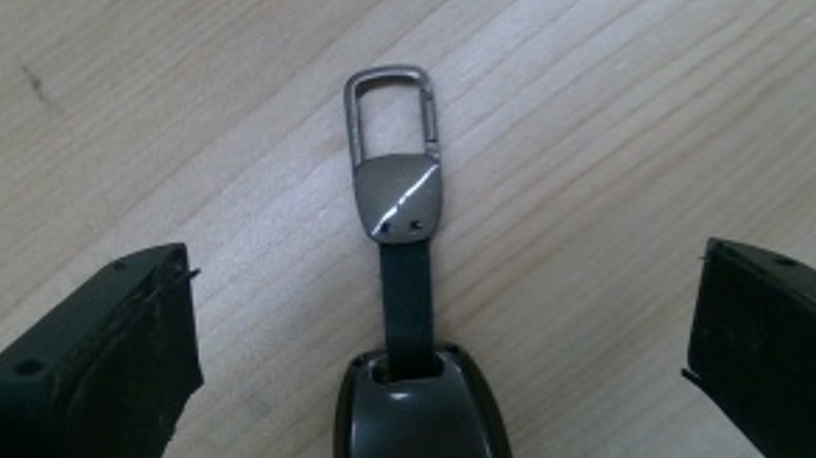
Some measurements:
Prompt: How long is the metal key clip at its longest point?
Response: Around 4.3 cm long.

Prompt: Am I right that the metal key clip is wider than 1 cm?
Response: Yes

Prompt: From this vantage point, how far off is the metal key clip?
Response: I'd estimate 14.2 cm.

